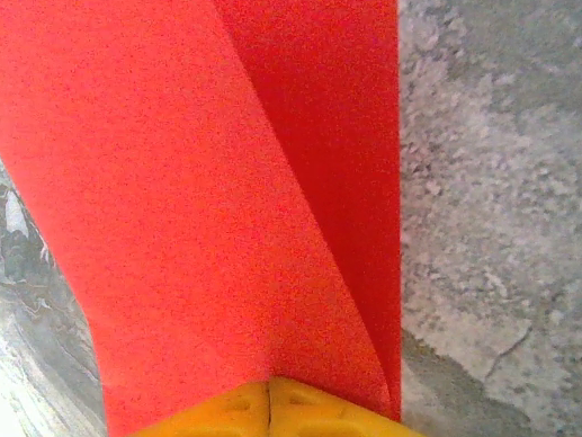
Of pixel <26, 262> and pixel <100, 99>, the camera is farther from pixel <26, 262>.
Seen from the camera, pixel <121, 232> lies at a depth of 11.8 centimetres.
Pixel <239, 25> sits 8.3 centimetres from the camera.
